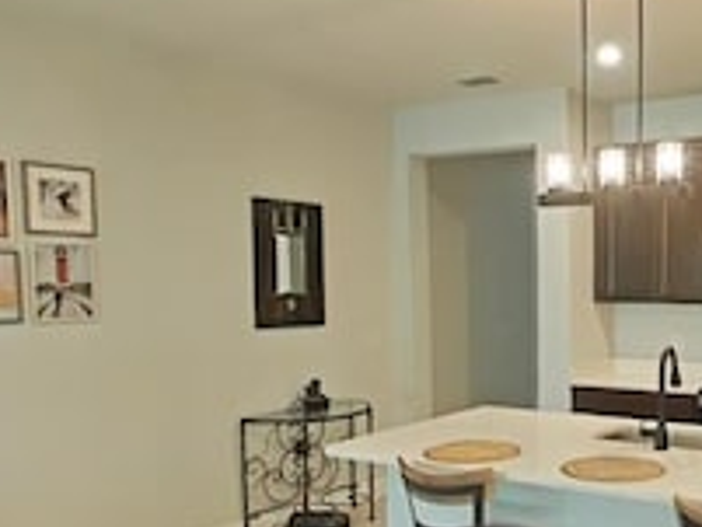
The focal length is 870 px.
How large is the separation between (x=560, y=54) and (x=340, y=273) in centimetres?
206

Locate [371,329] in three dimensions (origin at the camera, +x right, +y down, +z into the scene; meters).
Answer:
(0.20, 0.46, 5.99)

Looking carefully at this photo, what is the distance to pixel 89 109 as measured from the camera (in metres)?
4.61

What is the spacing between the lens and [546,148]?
5.38 m

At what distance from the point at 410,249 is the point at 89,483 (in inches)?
101

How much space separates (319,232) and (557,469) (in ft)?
10.1

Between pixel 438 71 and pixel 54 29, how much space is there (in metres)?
1.88

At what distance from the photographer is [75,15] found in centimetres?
439

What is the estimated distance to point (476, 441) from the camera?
3346 millimetres

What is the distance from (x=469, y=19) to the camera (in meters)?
4.02

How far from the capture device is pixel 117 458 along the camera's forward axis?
466 cm

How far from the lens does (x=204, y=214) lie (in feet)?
16.6

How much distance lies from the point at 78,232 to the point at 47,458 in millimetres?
1071

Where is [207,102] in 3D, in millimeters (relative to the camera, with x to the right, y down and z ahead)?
(-688, -837, 5104)

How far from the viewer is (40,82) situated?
4.44 metres

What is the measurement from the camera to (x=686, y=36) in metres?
4.04

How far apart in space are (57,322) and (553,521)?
8.33ft

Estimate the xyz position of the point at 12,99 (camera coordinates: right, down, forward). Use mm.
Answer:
(-1394, -686, 4354)
